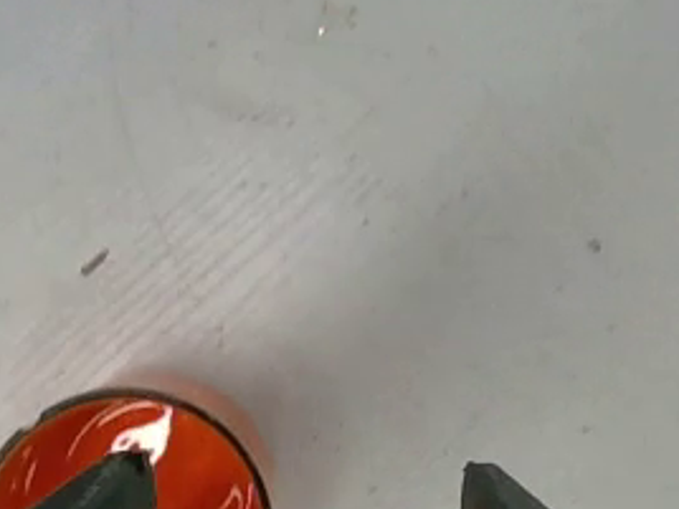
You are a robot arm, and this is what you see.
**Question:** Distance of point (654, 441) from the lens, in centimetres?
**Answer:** Approximately 37.3 centimetres.

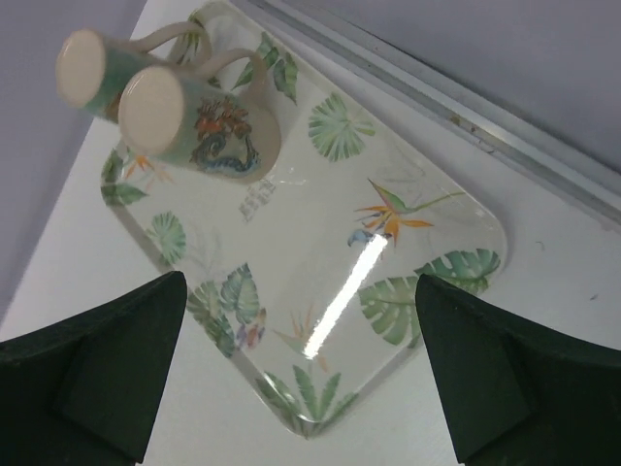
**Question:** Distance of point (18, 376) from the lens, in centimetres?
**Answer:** Approximately 6.2 centimetres.

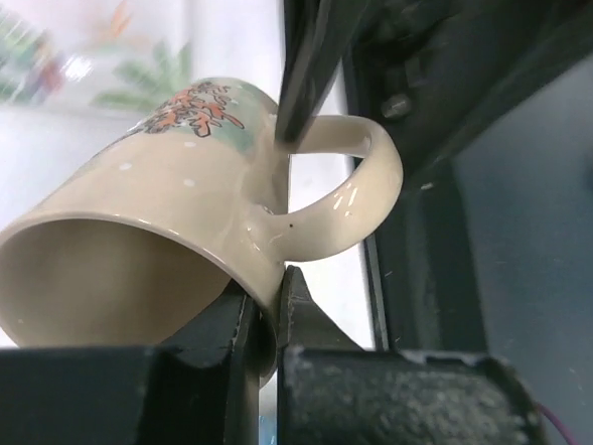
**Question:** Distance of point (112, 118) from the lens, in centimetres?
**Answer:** Approximately 38.3 centimetres.

